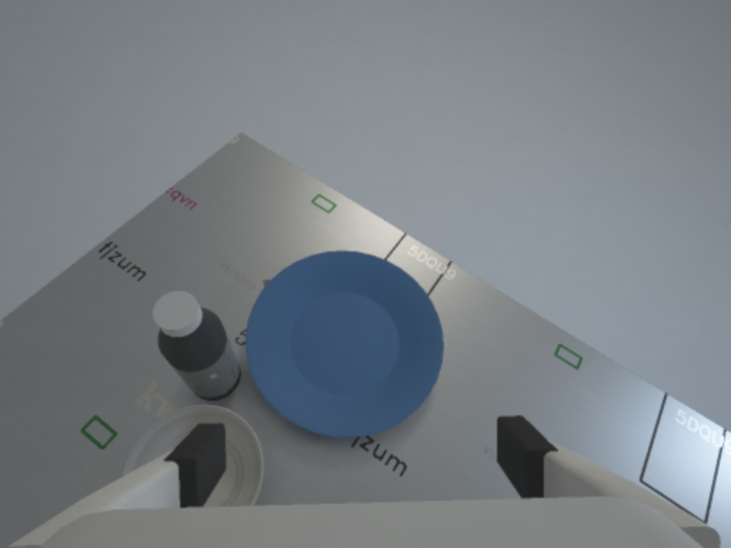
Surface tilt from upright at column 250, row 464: 34°
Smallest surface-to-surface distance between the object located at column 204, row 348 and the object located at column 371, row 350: 0.9 centimeters
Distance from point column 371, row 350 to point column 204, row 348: 18.9 centimeters
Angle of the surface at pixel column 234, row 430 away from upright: 32°
